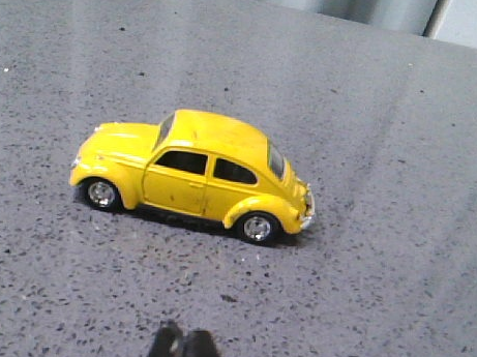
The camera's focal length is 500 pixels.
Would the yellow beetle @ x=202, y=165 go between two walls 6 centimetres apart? yes
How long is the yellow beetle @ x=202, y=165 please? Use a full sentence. Judging from the image, the yellow beetle @ x=202, y=165 is about 10.4 centimetres long.
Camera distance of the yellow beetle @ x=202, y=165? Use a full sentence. From the lens, the yellow beetle @ x=202, y=165 is about 20.4 centimetres away.
